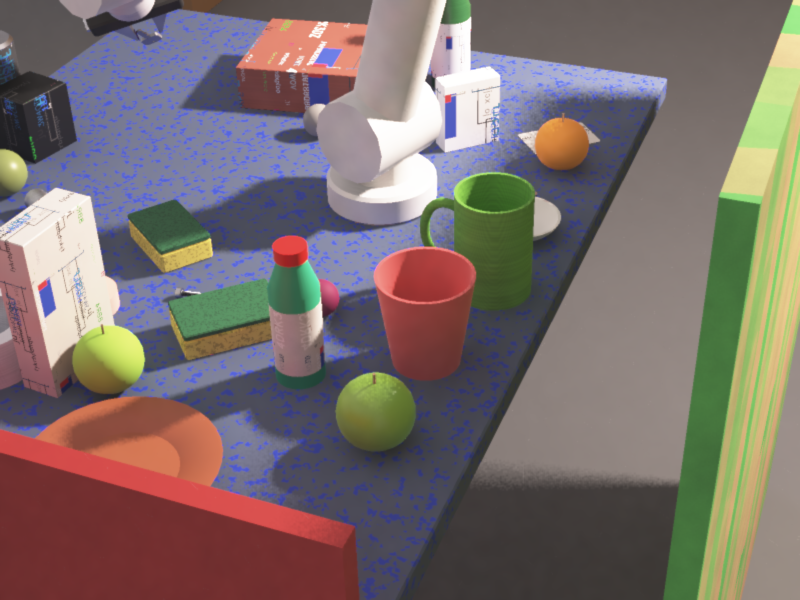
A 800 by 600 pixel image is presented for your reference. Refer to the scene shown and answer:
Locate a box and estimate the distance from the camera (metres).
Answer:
(35, 116), 1.517 metres

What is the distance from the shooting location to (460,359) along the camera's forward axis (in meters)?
1.204

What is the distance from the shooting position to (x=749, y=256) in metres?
0.642

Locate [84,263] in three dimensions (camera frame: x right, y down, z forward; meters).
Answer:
(-0.285, -0.033, 1.164)

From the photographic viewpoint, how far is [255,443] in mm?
1122

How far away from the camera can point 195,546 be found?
851 millimetres

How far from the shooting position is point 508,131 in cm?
158.0

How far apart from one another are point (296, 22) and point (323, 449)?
0.796 m

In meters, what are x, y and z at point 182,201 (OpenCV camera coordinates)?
(-0.247, -0.112, 1.461)

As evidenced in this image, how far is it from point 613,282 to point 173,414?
4.901 ft

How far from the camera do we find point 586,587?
1863 millimetres

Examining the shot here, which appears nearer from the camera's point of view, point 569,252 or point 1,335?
point 1,335

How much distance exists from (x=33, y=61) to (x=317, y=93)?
6.593 ft

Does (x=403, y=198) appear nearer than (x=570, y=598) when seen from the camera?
Yes

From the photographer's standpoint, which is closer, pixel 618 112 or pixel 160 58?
pixel 618 112

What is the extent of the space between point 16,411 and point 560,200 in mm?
633

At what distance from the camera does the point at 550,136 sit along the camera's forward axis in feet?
4.807

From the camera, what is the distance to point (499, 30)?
3.482m
